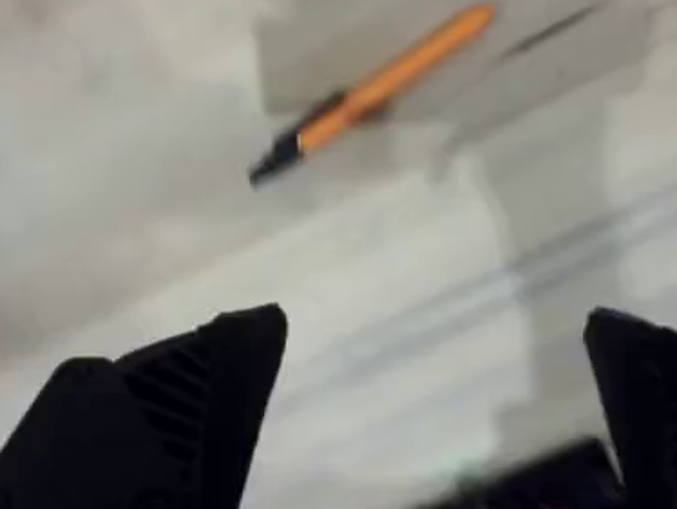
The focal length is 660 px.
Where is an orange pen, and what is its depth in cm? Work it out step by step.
Pixel: (348, 105)
Edge pixels: (250, 174), (494, 8)
Apparent size = sqrt((494 - 250)^2 + (174 - 8)^2) = 295 px
True size: about 14.5 cm
Distance from the camera = focal length * true size / apparent size = 660 * 14.5 / 295 = 32.4 cm
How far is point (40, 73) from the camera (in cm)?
30.2
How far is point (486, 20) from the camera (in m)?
0.313
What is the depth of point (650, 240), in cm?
39.9
